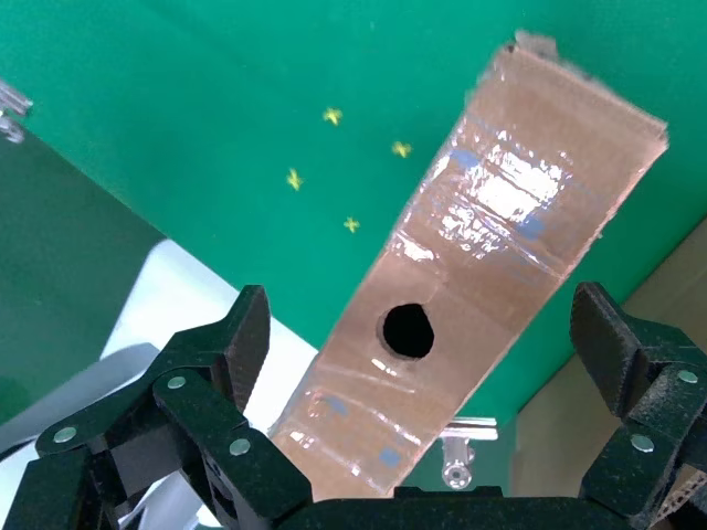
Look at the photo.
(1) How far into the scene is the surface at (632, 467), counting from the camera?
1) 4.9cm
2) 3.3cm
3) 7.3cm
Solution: 3
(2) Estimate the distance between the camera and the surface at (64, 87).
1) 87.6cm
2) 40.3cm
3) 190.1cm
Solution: 2
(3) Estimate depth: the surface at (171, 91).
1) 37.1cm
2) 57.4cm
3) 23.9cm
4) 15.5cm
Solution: 1
